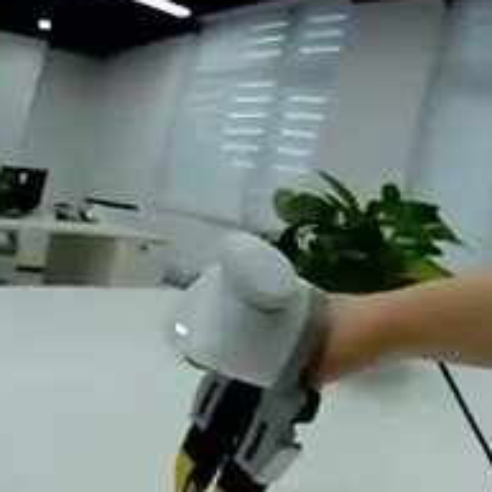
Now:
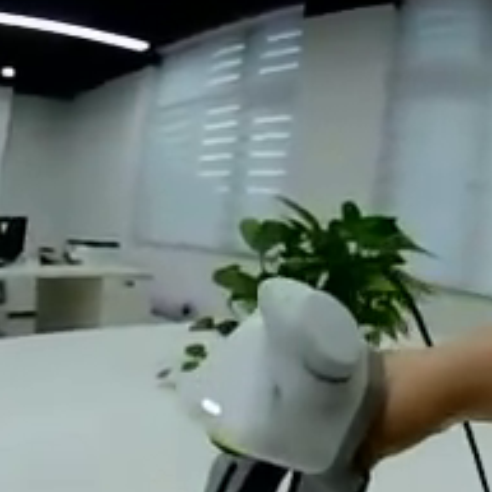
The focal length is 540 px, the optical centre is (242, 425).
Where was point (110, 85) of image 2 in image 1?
[147, 48]
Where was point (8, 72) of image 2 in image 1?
[45, 25]
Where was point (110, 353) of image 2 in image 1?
[119, 312]
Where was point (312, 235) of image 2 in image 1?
[348, 214]
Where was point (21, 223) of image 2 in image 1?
[41, 176]
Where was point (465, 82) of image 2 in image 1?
out of view
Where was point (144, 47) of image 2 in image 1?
[185, 13]
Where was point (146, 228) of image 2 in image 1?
[167, 194]
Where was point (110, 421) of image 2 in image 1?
[119, 383]
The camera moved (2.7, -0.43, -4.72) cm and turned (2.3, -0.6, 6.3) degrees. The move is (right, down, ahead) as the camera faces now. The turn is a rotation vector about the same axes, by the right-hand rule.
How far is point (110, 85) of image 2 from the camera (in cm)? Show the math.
Match in image 1: (147, 48)
Lens distortion: too large to triangulate
Depth ≈ 446.4 cm
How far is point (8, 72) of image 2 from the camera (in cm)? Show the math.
Match in image 1: (45, 25)
Lens distortion: too large to triangulate
Depth ≈ 434.6 cm
